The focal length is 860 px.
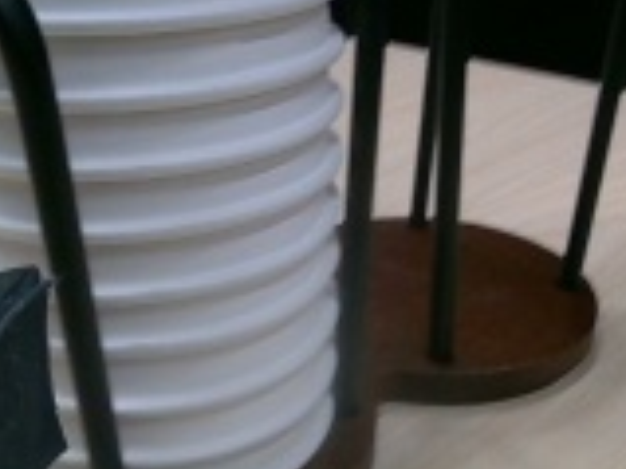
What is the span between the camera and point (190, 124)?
14.5cm

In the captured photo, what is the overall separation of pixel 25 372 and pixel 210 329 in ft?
0.262

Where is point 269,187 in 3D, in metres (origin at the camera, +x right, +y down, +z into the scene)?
(-0.008, -0.009, 0.159)

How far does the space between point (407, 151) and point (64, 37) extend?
31.1 centimetres

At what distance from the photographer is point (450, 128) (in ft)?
0.688

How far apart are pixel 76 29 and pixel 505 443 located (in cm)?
15.1

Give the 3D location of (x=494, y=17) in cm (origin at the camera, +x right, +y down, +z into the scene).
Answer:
(21.1, -25.2, 101.1)

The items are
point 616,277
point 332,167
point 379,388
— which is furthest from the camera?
point 616,277

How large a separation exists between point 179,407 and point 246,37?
7.1 cm

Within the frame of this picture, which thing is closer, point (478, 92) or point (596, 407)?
point (596, 407)

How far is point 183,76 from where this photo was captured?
141 millimetres

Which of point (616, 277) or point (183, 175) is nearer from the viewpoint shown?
point (183, 175)

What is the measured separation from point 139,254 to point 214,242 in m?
0.014

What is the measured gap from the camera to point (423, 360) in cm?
23.7

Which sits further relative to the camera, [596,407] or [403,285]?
[403,285]

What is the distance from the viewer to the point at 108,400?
15.5 centimetres

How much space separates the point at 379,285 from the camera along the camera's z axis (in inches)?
10.89

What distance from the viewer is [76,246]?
0.139m

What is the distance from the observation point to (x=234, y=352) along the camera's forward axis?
0.167 meters

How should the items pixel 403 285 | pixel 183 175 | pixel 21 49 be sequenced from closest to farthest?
pixel 21 49
pixel 183 175
pixel 403 285

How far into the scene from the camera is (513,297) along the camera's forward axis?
27.1 cm

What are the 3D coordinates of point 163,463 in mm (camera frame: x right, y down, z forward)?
(-30, 46, 168)

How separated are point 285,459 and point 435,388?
0.062 meters
